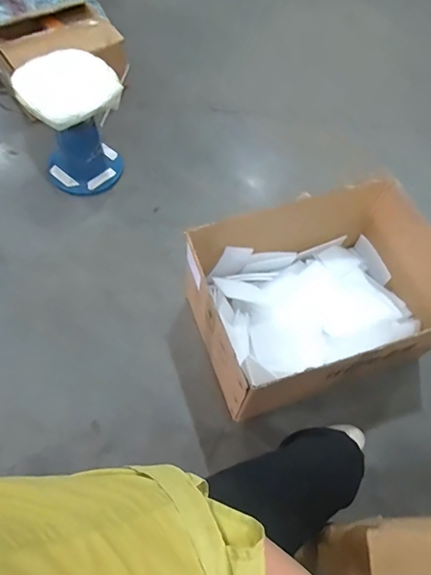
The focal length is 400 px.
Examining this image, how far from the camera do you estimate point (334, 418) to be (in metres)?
0.930

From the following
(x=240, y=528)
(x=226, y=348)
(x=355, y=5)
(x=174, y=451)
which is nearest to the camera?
(x=240, y=528)

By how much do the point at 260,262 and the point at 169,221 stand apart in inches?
13.17

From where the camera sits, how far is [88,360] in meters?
1.027

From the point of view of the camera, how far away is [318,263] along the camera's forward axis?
1.068m

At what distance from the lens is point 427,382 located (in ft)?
3.345

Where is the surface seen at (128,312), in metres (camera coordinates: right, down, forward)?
(-0.239, 0.074, 1.083)

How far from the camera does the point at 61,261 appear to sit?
1161mm

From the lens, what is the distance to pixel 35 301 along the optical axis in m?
1.096

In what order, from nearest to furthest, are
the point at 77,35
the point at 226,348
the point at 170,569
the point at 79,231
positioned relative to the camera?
1. the point at 170,569
2. the point at 226,348
3. the point at 79,231
4. the point at 77,35

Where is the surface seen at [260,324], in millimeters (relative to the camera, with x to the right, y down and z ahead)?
(110, 95, 978)

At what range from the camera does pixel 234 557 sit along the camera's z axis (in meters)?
0.214

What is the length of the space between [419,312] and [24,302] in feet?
3.395

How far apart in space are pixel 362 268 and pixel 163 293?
1.781 feet

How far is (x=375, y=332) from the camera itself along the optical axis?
0.950 meters

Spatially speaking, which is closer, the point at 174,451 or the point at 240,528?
the point at 240,528

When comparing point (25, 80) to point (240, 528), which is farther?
point (25, 80)

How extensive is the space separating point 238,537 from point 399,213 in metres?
0.920

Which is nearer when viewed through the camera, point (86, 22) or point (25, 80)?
point (25, 80)

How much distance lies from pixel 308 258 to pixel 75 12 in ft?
3.964

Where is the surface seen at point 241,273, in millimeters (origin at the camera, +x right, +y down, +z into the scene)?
(65, -30, 1032)

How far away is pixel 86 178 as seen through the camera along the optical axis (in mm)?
1283

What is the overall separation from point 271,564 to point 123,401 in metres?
0.775
